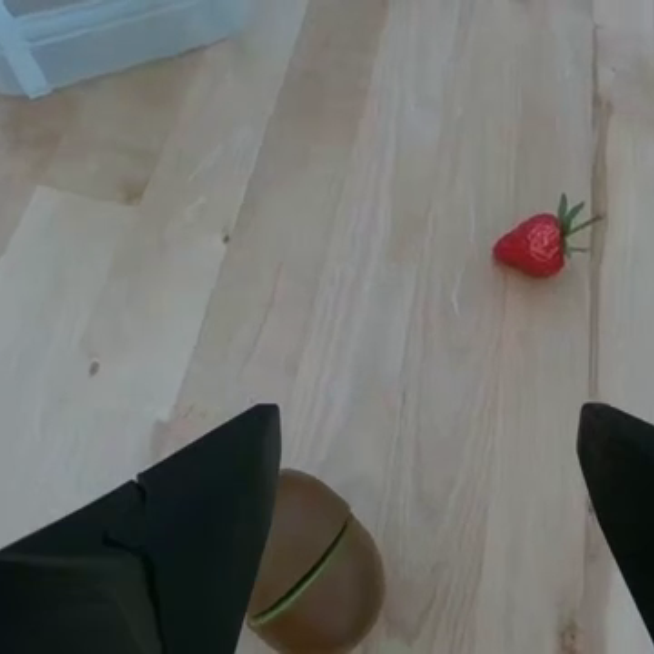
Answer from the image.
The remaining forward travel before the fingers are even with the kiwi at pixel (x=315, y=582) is 5.6 centimetres.
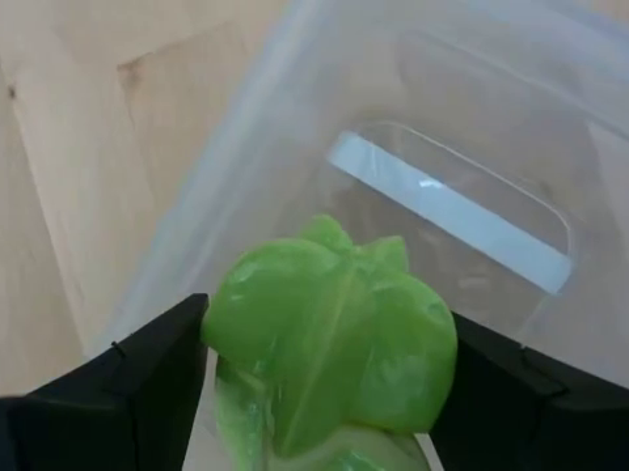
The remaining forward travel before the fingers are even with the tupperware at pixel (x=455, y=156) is 3.8 centimetres.
